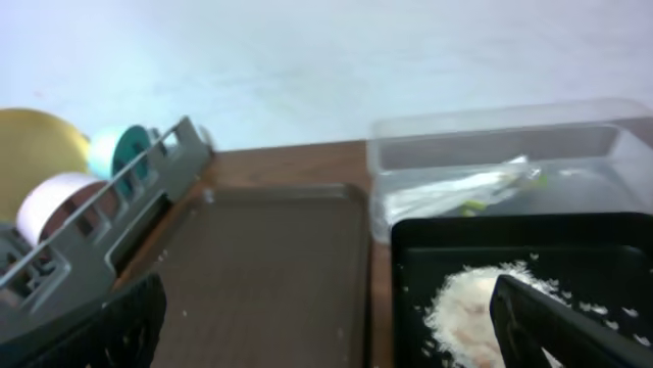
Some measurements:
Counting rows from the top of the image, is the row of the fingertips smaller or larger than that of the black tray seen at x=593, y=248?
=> The row number is larger for the fingertips.
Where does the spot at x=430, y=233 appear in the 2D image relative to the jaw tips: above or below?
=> In the 2D image, the spot at x=430, y=233 is above the jaw tips.
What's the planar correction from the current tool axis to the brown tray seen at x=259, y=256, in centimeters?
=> You'd move 8.4 centimeters left and 19.1 centimeters down.
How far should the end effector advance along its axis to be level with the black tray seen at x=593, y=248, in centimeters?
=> About 22.1 centimeters, forward only.
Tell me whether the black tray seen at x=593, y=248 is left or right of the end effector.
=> Right, judging by the image.
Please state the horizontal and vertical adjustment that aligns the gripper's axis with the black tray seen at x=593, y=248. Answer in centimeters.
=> It's 28.8 centimeters right and 14.0 centimeters down in the gripper's frame.
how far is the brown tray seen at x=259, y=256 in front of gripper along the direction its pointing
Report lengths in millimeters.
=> 275 millimeters along the approach axis.
